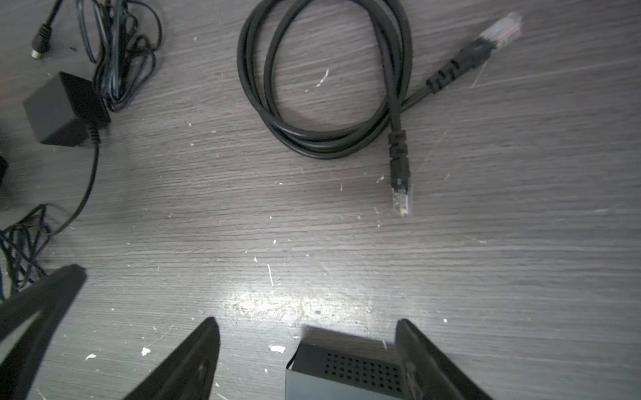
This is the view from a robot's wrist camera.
The distance between the lens and pixel (55, 140) is 7 in.
The camera's distance to the switch at (346, 372) comes out to 6 in.
The depth at pixel (359, 185) is 6 in.
In this photo, of pixel (457, 214) and pixel (235, 102), the more distant one is pixel (235, 102).
